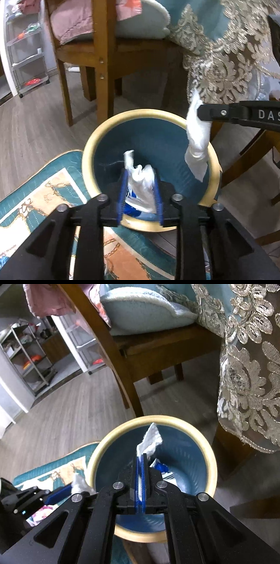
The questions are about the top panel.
The bin at 90,155 is how far from the camera? Reply in plain English.
Answer:
In camera coordinates, the bin at 90,155 has a depth of 0.221 m.
Camera distance of the rug at 34,200? Reply in plain English.
Answer:
The depth of the rug at 34,200 is 0.171 m.
Quick one: depth of the spot at pixel 151,223? Reply in plain English.
Answer:
By my estimate, the spot at pixel 151,223 is 0.156 m from the camera.
Tell me which of the spot at pixel 206,214 and the spot at pixel 153,91 sits nearer to the lens. Reply in plain English.
Answer:
Between the spot at pixel 206,214 and the spot at pixel 153,91, the one closer to the camera is the spot at pixel 206,214.
Where along the depth axis is the spot at pixel 189,183, counting from the camera? Reply in plain English.
Answer:
The picture puts the spot at pixel 189,183 at a depth of 0.318 m.
